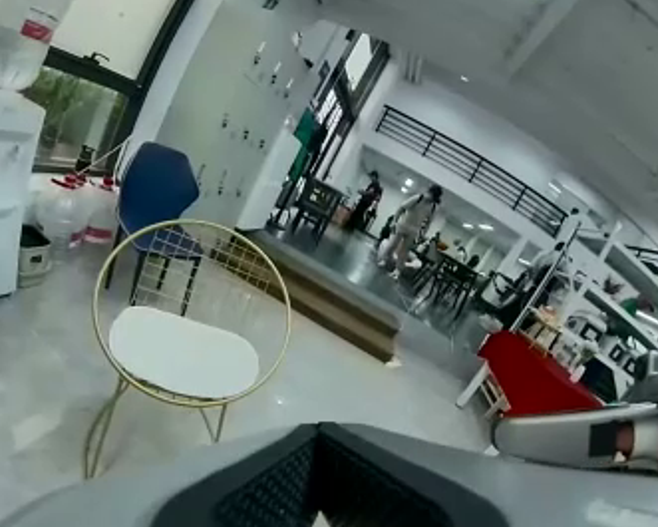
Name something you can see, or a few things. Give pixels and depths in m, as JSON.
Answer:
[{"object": "cushion", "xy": [183, 356], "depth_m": 0.697}]

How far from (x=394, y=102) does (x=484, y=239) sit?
8.453 feet

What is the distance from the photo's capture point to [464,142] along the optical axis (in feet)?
14.17

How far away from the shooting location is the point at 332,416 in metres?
1.46

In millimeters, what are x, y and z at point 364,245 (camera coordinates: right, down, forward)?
(542, -273, 4535)

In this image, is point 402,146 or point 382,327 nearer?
point 382,327

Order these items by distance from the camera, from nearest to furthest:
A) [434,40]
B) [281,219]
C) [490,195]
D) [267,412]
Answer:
[267,412], [434,40], [281,219], [490,195]

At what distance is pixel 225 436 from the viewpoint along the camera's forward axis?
40.32 inches

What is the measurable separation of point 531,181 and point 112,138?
5.28m

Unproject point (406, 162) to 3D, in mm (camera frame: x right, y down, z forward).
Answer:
(1216, -1590, 4565)

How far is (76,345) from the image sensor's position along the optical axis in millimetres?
979

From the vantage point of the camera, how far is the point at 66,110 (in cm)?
134.5

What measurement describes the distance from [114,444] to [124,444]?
0.108 ft

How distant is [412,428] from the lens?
170.1 centimetres

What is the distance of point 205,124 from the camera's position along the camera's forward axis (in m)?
1.72

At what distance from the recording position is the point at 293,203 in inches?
160.73

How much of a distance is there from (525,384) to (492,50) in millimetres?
2632

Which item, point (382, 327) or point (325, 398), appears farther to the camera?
point (382, 327)
